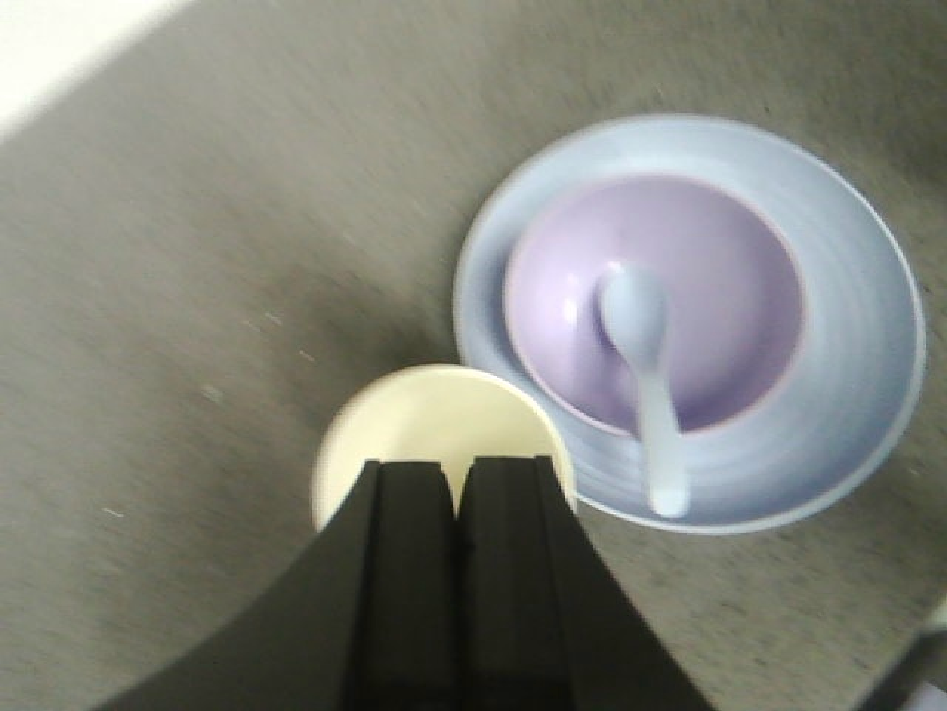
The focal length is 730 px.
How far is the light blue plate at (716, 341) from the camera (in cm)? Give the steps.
True size ≈ 23.7 cm
Opposite edges: (549, 147), (845, 492)
Size in the image = √((845 − 549)² + (492 − 147)²) = 455 px
Depth = focal length × true size ÷ size in the image = 730 × 23.7 ÷ 455 = 38.0 cm
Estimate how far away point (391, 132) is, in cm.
49.7
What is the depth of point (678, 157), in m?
0.428
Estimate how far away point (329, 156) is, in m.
0.499
